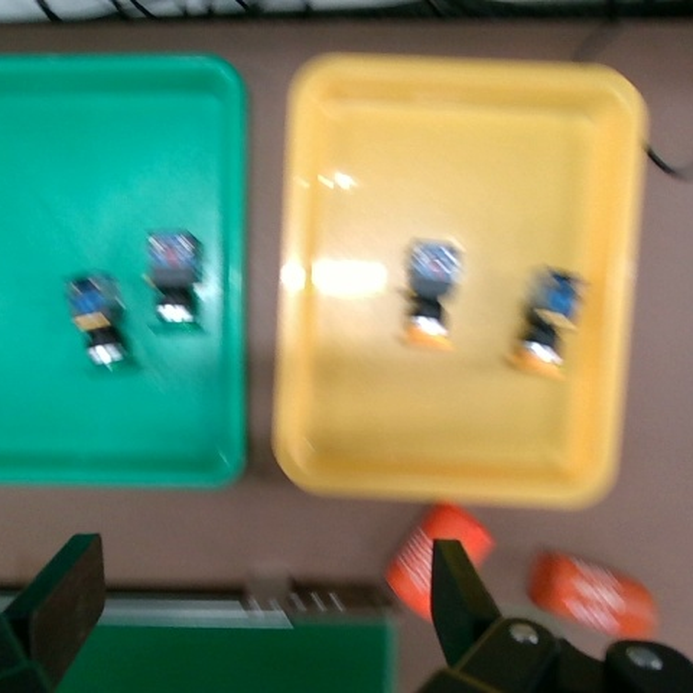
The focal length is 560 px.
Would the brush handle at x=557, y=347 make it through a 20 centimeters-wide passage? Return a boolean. no brush handle visible
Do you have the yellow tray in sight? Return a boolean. true
